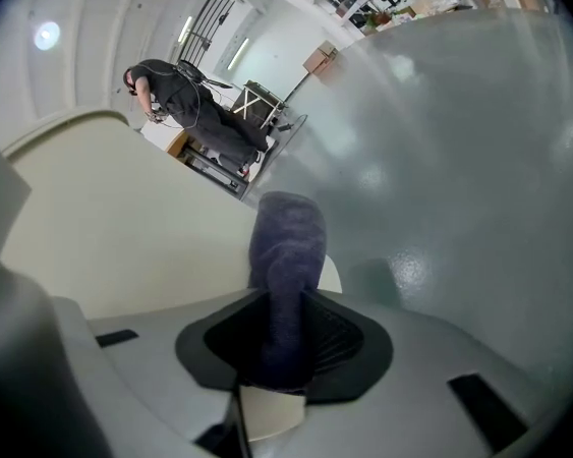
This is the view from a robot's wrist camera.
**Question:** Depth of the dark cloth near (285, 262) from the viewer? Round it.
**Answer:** 11 cm

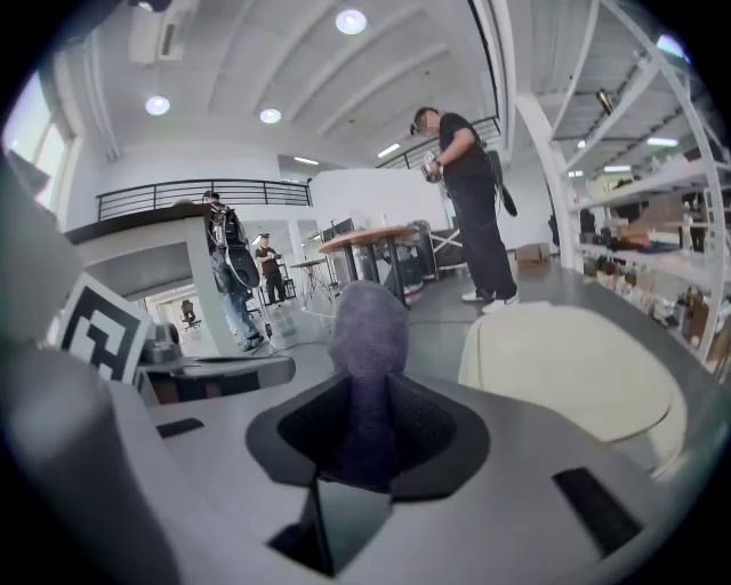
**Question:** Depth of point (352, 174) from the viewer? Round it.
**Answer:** 403 cm

